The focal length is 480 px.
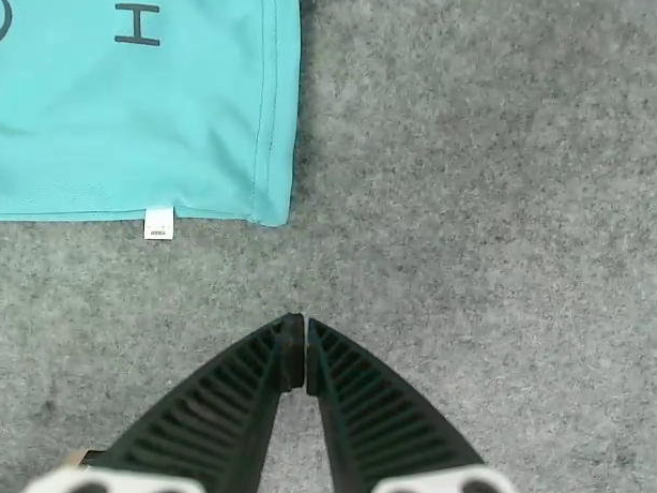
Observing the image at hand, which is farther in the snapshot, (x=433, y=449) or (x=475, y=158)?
(x=475, y=158)

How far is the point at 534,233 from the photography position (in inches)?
10.36

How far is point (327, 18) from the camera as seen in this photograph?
231 millimetres

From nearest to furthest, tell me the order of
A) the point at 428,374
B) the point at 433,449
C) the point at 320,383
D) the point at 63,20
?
the point at 433,449, the point at 320,383, the point at 63,20, the point at 428,374

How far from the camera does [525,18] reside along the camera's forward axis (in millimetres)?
237

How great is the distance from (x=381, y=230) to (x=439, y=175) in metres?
0.042

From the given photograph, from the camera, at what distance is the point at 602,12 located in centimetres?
23.9

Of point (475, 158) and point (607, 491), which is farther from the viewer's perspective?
point (607, 491)

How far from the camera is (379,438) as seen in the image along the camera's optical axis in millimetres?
88

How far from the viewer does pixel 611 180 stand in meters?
0.260

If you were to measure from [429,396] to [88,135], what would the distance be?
0.229 metres

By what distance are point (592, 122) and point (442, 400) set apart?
0.174 meters

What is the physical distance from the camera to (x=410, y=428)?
9.0 cm

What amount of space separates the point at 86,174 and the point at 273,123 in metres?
0.095

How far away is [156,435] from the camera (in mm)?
87

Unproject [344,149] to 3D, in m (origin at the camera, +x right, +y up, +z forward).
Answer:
(0.008, 0.049, 0.246)

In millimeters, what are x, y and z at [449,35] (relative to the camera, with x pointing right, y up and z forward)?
(59, 103, 236)

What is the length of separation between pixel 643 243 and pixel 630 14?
12.2 cm

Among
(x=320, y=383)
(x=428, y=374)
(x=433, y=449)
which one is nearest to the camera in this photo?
(x=433, y=449)

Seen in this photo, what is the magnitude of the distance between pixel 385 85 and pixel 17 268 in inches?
8.13

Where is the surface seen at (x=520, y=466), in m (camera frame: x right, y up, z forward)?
(0.120, -0.137, 0.298)

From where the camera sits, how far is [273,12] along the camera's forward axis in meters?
0.219

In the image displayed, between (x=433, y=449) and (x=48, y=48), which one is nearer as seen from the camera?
(x=433, y=449)
